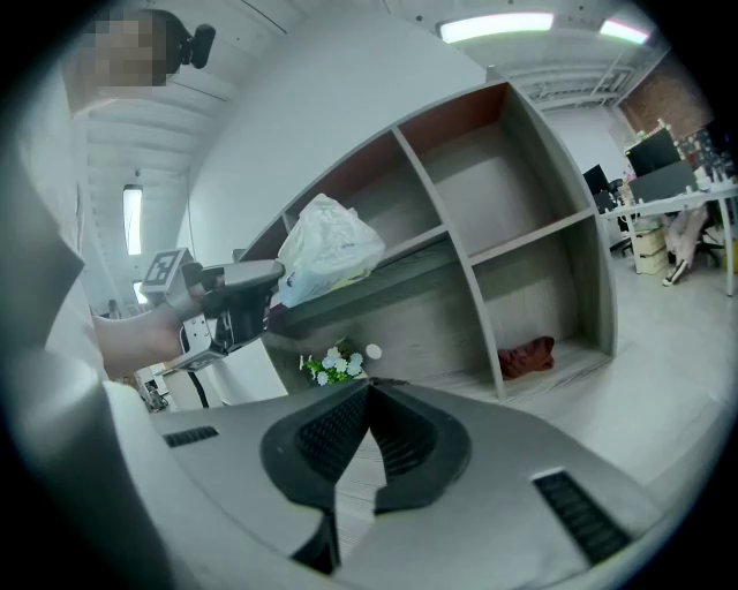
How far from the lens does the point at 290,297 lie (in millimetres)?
211

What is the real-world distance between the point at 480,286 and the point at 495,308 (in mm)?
64

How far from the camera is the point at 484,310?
0.251 meters

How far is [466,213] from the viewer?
342mm

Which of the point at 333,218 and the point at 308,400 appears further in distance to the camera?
the point at 333,218

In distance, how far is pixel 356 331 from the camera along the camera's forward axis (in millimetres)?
518

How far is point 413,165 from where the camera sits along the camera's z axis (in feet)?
0.827

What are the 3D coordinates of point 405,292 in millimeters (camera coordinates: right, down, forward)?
(89, 1, 434)

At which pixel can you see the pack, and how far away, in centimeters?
(330,246), 16.6 centimeters

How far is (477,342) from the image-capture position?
381 mm

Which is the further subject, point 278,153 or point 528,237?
point 278,153

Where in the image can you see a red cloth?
[528,354]

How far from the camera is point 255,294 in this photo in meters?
0.215

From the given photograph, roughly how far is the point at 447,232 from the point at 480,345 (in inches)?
11.75

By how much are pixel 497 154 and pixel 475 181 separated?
9.0cm

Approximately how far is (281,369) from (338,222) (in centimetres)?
58.2

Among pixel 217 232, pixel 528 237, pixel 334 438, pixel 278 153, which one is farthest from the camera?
pixel 217 232

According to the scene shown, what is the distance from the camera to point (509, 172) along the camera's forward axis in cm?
28.1

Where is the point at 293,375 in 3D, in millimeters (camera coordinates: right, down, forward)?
(-281, 306, 573)
